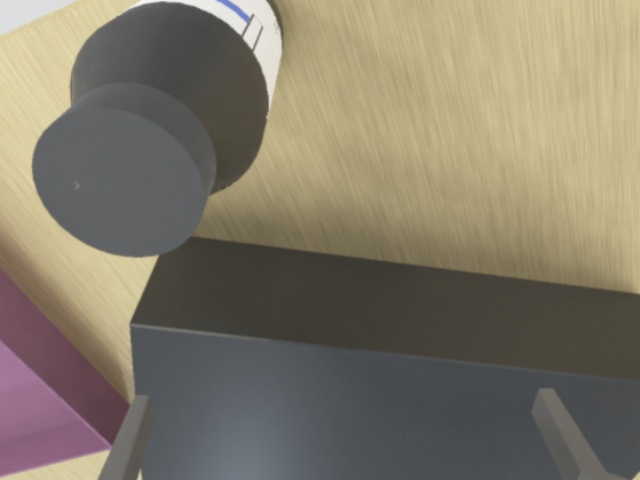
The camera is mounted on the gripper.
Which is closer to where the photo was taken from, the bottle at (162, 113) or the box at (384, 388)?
The bottle sits closer.

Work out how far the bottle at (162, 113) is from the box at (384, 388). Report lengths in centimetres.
Straight line: 15.6 centimeters.

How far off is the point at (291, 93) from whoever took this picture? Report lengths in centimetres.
20.1 centimeters or so.

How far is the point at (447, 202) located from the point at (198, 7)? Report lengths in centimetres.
~14.5 centimeters

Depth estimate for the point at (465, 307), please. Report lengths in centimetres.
22.7 centimeters or so.

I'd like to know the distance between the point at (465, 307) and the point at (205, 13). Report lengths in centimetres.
Just about 16.5 centimeters.

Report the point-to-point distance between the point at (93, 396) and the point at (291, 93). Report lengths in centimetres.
Somewhere around 20.3 centimeters.

